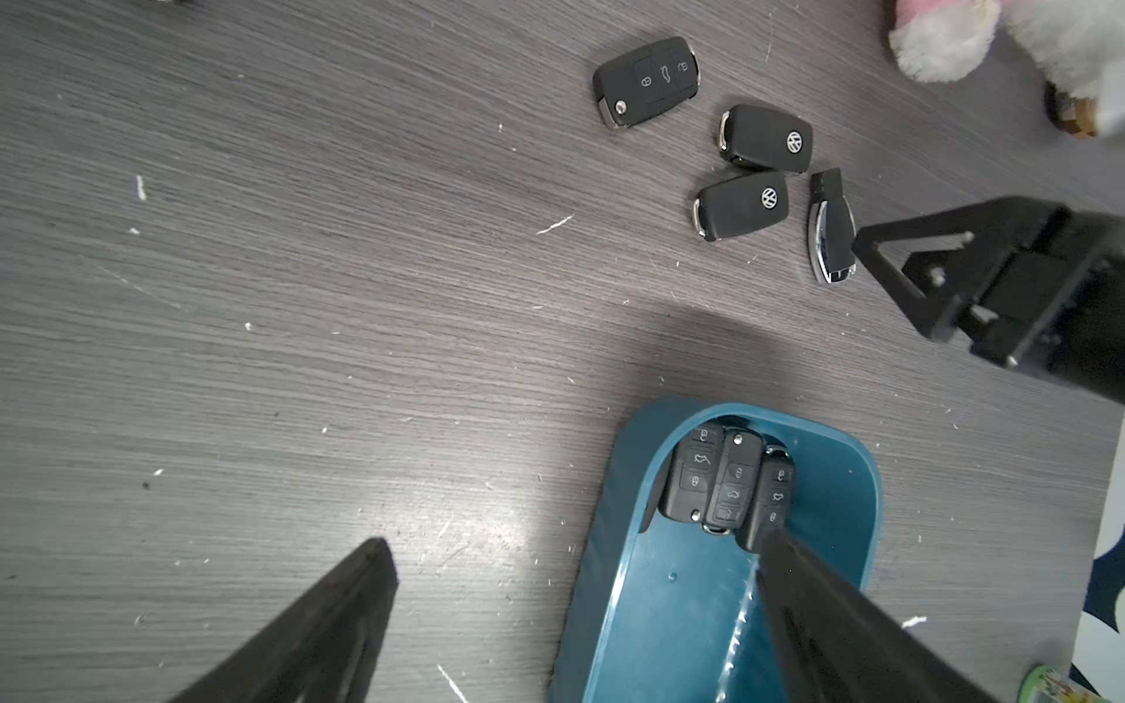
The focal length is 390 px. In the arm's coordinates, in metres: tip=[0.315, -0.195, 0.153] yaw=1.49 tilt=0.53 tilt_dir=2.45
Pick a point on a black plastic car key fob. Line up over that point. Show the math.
Black plastic car key fob: pixel (744, 203)
Where the gripper would land: (493, 425)
Error right in the image ≈ 0.155 m
Error up in the image ≈ 0.124 m
Image right, in the arm's axes = (cos(yaw), sin(yaw)) = (cos(1.49), sin(1.49)) = (0.081, 0.997)
Image up, in the arm's axes = (-sin(yaw), cos(yaw)) = (-0.997, 0.081)
Move = error right × image right + error up × image up = 0.155 × (0.081, 0.997) + 0.124 × (-0.997, 0.081) = (-0.111, 0.165) m
New position = tip + move = (0.315, -0.195) + (-0.111, 0.165) = (0.204, -0.030) m
Distance to move = √((-0.111)² + 0.165²) = 0.199 m
Lined up already (within 0.02 m)? 0.199 ≥ 0.02, so no
